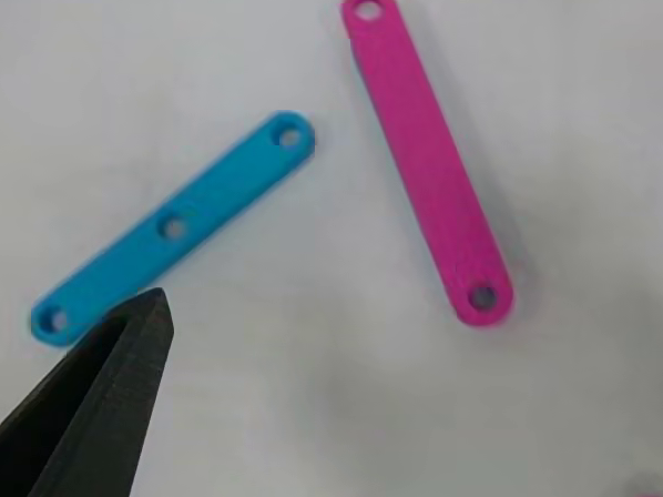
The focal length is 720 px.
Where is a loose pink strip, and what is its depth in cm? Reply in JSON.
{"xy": [426, 155], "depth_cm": 23.7}
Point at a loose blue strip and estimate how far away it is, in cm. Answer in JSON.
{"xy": [171, 227], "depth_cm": 25.0}
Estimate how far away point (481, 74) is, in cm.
25.6
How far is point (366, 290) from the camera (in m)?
0.24
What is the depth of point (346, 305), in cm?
24.1
